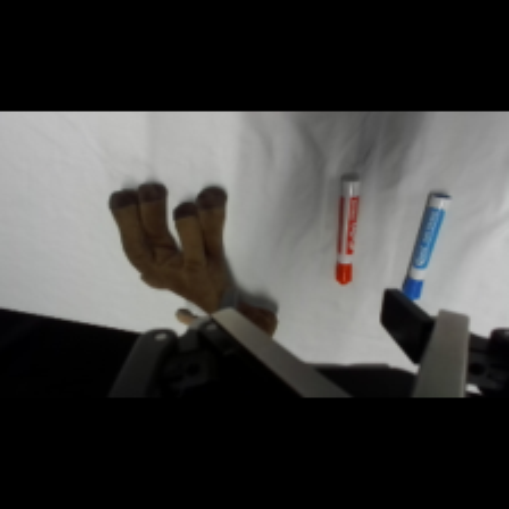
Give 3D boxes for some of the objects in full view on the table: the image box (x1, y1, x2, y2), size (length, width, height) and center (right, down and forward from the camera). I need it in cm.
1. blue marker: [402, 193, 452, 300]; [12.1, 2.1, 1.6]; [18.8, -0.7, 30.6] cm

